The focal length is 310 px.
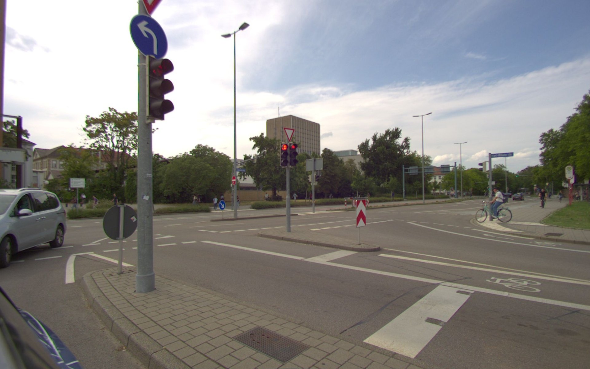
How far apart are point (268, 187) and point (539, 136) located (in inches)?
2109

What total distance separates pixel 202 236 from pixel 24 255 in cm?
489

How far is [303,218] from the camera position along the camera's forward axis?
1964cm

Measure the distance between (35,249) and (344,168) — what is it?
7240 cm

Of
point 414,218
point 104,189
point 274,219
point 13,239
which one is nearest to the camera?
point 13,239

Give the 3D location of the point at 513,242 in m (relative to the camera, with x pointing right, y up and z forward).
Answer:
(7.43, -1.91, 10.19)

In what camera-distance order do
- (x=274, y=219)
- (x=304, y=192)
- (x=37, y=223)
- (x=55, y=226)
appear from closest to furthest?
(x=37, y=223)
(x=55, y=226)
(x=274, y=219)
(x=304, y=192)

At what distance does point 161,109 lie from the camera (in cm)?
415

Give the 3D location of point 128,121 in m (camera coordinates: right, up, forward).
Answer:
(-28.36, 10.51, 53.59)

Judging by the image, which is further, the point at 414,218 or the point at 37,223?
the point at 414,218

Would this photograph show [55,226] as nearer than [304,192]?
Yes

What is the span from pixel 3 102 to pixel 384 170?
78343 millimetres

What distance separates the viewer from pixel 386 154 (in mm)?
78781

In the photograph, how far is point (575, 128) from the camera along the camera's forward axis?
5054cm

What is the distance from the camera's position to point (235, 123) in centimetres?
2046

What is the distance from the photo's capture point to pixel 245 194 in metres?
61.4

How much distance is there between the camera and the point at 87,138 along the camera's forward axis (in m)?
53.0

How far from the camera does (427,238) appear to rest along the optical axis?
10825 mm

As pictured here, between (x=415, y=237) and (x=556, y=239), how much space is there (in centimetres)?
498

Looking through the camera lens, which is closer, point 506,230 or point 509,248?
point 509,248

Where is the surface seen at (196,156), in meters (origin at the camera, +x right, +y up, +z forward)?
(-12.36, 3.47, 40.32)

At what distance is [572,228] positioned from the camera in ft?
41.8

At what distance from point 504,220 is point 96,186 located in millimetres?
59655
